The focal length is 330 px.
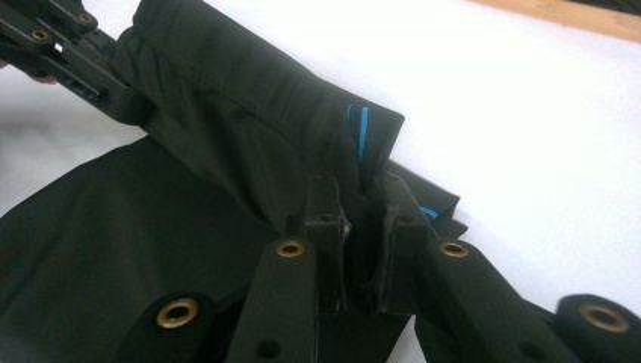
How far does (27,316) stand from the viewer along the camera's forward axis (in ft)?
0.527

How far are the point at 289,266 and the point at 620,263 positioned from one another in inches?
7.52

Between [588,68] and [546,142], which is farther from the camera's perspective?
[588,68]

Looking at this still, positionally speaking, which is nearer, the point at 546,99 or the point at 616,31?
the point at 546,99

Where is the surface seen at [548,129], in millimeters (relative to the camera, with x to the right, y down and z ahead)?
(158, -36, 227)

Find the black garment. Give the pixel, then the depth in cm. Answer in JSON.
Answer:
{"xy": [250, 127], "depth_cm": 16.9}

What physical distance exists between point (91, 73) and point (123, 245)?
0.294ft

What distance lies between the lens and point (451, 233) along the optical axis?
0.588 ft

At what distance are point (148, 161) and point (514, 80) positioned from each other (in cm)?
28.1

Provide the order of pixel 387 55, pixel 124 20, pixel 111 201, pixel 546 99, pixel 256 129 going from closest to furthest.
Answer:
pixel 256 129 → pixel 111 201 → pixel 546 99 → pixel 387 55 → pixel 124 20

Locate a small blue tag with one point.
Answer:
(363,132)

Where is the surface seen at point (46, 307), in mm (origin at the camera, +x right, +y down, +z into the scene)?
(-136, 63, 162)

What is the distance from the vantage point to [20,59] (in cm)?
15.0

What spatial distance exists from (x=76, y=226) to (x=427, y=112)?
0.784 feet

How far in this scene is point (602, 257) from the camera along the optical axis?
0.169 meters

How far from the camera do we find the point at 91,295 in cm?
16.4

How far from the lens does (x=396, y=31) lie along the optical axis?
313 millimetres

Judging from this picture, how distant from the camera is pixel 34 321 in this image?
0.159 meters

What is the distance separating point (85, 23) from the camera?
0.543 feet
